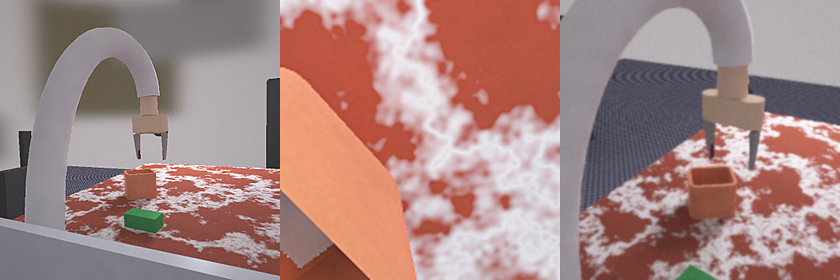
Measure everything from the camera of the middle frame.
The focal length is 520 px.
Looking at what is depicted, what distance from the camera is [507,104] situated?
225 mm

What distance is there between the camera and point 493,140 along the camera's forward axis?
0.229 meters

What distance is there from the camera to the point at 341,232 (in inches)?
5.44

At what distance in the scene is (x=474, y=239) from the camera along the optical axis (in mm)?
242
